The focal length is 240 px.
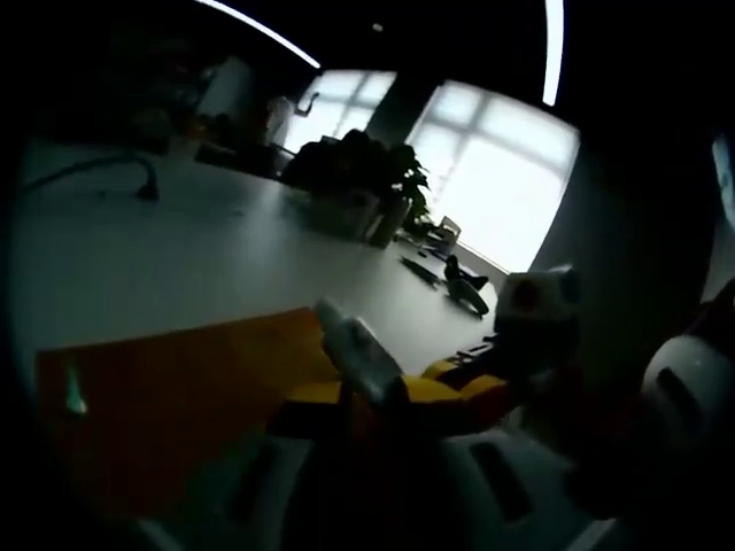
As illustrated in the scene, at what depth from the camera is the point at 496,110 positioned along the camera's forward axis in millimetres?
2103

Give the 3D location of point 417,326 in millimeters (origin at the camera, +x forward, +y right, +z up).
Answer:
(345, 62, -76)

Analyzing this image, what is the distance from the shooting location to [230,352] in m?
0.113

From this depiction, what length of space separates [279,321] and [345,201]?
55.4 cm

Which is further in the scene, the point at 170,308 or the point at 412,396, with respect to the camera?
the point at 170,308

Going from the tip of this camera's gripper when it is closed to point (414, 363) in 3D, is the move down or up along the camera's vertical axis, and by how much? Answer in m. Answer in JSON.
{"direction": "down", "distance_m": 0.046}

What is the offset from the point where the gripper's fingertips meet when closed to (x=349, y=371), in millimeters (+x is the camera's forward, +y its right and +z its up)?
(-9, -10, 1)

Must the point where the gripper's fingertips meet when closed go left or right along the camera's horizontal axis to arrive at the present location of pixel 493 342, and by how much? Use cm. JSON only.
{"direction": "right", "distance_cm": 10.9}

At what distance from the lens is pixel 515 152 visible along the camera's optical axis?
2.065 meters

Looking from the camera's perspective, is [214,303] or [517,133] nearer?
[214,303]

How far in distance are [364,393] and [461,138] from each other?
294.8 centimetres

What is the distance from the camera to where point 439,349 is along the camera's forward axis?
0.308 meters

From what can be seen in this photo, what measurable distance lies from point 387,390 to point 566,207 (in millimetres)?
2679

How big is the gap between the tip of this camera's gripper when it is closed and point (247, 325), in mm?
84

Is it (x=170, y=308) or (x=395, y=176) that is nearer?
(x=170, y=308)

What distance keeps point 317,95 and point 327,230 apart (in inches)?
168.46

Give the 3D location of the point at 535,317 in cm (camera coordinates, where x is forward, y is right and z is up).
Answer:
(16.5, 13.2, -3.5)

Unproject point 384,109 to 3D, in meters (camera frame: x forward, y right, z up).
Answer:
(2.791, 0.125, 2.289)

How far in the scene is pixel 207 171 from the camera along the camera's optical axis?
623 millimetres

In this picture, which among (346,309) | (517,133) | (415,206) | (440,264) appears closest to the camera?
(346,309)

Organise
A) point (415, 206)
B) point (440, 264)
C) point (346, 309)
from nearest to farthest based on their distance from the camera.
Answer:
point (346, 309), point (415, 206), point (440, 264)

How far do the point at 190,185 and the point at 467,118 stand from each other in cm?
293.1

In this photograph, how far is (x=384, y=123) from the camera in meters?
2.796

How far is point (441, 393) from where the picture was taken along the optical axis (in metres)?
0.091

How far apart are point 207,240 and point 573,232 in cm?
265.7

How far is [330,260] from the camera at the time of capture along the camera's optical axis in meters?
0.429

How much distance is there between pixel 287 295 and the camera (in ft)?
0.817
